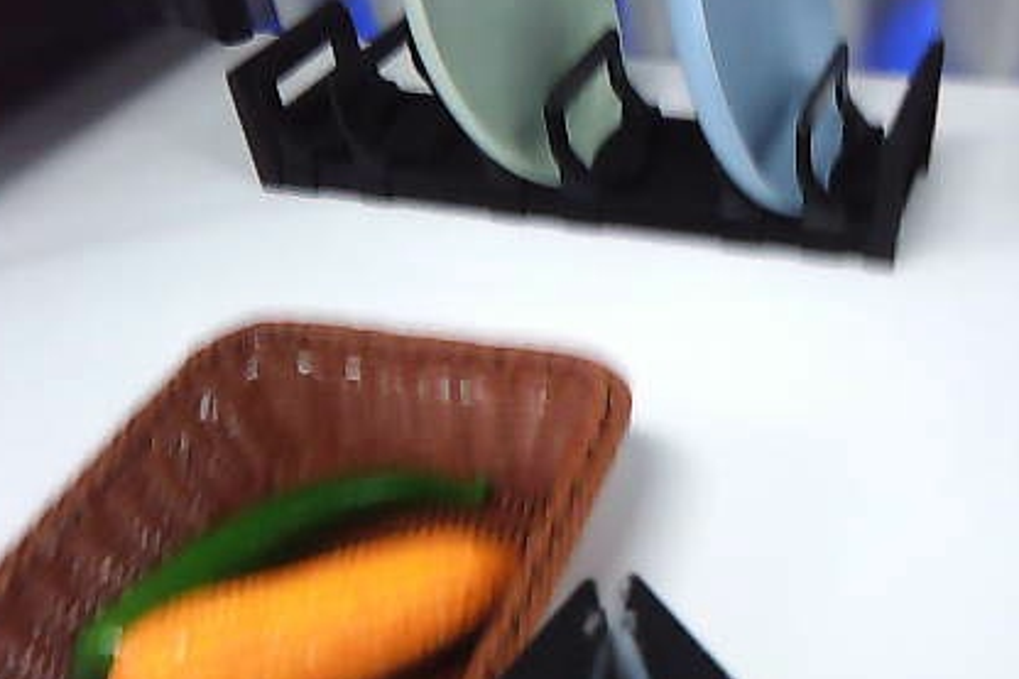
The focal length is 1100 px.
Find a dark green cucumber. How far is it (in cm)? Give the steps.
Location: (253, 540)
Edge pixels: (74, 645), (432, 473)
Size in pixels = √((432 - 74)² + (645 - 473)²) = 397 px
Actual size ≈ 14.2 cm
Depth = focal length · actual size / size in pixels = 1100 · 14.2 / 397 = 39.3 cm
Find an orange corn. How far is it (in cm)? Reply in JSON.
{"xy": [241, 655], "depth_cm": 35.7}
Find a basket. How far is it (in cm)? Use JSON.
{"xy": [275, 410], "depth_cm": 49.0}
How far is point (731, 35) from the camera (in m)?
0.577
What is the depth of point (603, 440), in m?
0.413
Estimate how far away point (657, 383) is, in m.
0.537
